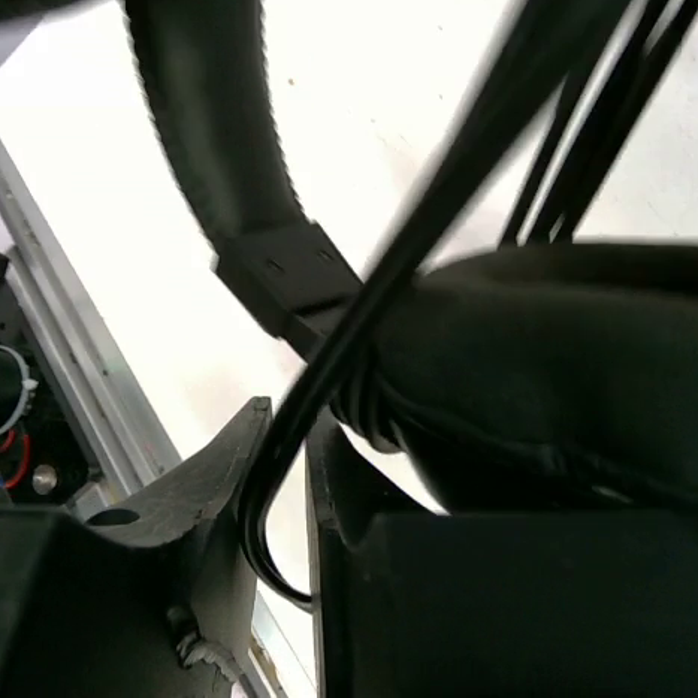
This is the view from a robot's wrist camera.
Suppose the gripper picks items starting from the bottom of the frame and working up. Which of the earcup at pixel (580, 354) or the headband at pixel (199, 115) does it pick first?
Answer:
the earcup
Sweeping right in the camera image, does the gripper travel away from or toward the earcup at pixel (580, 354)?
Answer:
toward
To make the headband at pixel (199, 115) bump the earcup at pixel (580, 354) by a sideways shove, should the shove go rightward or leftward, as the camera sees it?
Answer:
rightward
